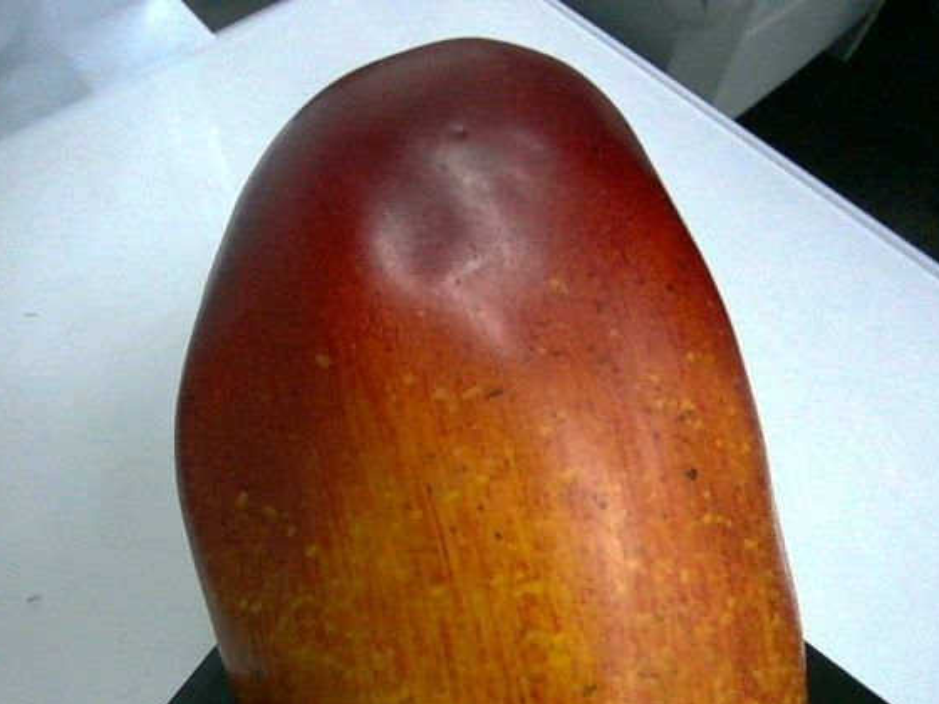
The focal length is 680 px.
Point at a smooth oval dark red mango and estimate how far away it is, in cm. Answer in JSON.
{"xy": [478, 507], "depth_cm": 5.6}
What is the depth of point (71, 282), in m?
0.188
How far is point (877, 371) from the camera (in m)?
0.171
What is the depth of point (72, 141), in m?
0.212
